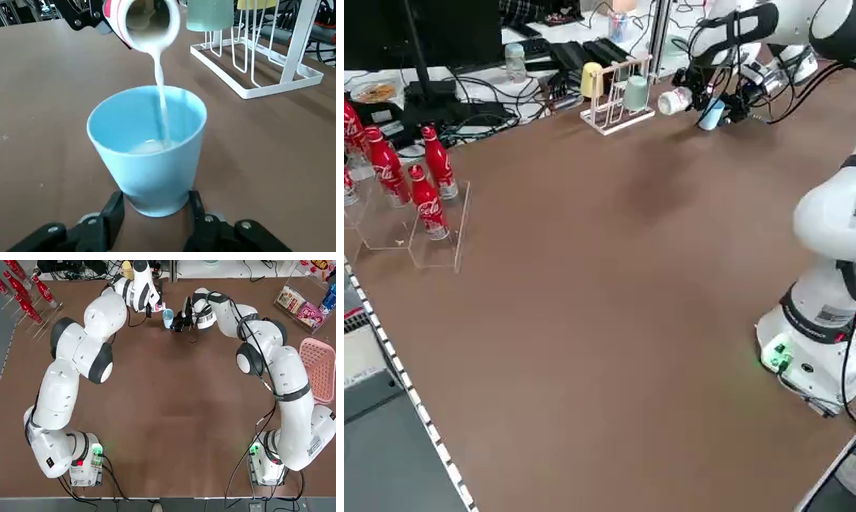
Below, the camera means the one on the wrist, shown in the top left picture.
Question: Is the closest approach of the TCP's axis to the blue cup seen at 148,147 within 17 mm?
Answer: no

Question: Along the approach direction, how far is the blue cup seen at 148,147 past the fingertips?
Answer: around 22 mm

